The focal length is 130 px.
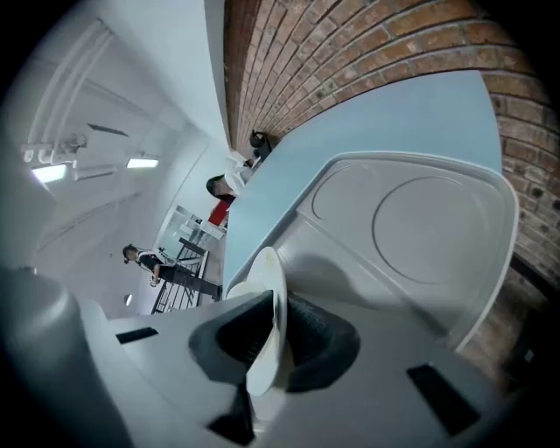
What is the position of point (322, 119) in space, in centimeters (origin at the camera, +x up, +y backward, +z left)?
(48.9, -48.6, -19.7)

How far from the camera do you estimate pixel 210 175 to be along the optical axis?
3.856 meters

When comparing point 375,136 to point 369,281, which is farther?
point 375,136

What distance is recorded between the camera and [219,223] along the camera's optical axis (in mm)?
4037

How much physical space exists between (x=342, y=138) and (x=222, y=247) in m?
4.077

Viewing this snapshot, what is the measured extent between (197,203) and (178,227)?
1222 mm

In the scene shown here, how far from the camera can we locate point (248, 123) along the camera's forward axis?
4.402 ft

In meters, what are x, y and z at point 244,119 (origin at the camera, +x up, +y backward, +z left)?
(1.268, -1.276, 0.403)

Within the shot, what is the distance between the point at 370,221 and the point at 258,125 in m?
1.605

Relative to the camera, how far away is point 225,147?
341.1cm

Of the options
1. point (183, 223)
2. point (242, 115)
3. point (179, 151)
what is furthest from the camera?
point (183, 223)

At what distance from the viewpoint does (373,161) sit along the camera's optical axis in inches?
5.47

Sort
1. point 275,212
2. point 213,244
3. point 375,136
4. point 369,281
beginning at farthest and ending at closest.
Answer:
1. point 213,244
2. point 275,212
3. point 375,136
4. point 369,281

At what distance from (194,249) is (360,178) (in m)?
5.337

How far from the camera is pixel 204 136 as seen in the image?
10.933 feet

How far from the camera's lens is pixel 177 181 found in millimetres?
3621

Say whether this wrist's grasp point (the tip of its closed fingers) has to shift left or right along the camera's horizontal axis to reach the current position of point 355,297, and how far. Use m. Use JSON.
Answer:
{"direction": "right", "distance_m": 0.069}

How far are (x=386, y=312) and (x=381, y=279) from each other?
25 mm

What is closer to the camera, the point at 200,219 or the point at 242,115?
the point at 242,115

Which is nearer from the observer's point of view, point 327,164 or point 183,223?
point 327,164

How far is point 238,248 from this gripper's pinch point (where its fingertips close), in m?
0.320

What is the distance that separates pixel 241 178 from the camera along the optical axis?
48.04 inches

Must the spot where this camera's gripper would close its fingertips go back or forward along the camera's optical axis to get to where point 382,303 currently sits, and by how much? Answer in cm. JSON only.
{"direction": "back", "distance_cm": 3.4}

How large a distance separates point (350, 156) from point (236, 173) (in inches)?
48.93

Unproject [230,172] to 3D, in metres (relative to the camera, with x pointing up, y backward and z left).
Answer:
(0.542, -1.217, 0.481)

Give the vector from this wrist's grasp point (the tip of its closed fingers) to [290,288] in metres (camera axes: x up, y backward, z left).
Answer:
(-0.020, -0.043, -0.021)

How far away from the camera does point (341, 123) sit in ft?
1.027
